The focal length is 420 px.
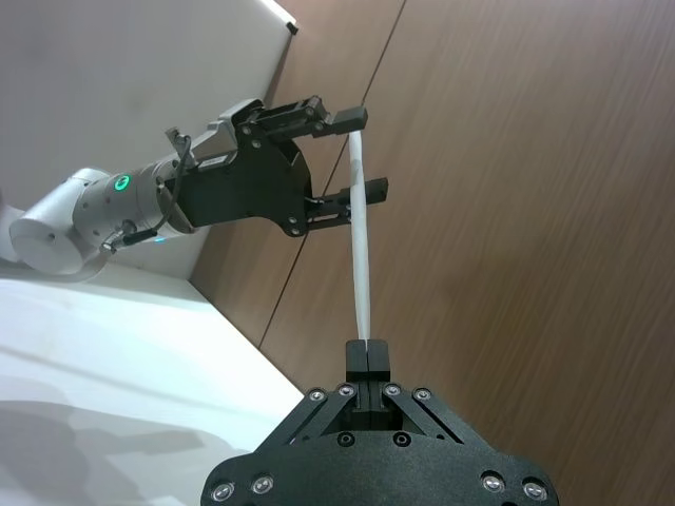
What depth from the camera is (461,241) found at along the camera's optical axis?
21.26 inches

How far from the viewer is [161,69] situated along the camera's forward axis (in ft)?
2.72

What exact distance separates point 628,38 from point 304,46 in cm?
66.2

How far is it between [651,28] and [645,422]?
0.40 meters

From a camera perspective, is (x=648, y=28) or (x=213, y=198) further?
(x=648, y=28)

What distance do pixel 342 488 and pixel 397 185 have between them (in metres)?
0.57

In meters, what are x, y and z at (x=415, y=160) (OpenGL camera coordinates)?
(0.113, 0.140, -0.626)

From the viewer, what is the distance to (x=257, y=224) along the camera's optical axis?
874 mm

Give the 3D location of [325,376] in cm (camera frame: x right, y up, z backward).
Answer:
(-2.3, -19.5, -65.4)

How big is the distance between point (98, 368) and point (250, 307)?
347mm

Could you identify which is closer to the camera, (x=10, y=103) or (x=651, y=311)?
(x=651, y=311)

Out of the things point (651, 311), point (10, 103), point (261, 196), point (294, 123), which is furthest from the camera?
point (10, 103)

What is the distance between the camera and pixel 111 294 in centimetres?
71.4

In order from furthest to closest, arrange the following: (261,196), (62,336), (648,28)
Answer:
1. (62,336)
2. (648,28)
3. (261,196)

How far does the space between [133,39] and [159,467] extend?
2.494ft

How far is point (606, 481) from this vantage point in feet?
1.24

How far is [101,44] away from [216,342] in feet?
1.92

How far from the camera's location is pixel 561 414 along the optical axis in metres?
0.42

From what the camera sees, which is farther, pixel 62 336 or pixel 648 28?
pixel 62 336

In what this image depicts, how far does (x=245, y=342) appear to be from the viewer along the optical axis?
0.79m

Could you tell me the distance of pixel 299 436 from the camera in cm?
12.9

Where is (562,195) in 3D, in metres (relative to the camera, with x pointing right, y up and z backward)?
(0.251, 0.065, -0.464)

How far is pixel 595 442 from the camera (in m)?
0.39
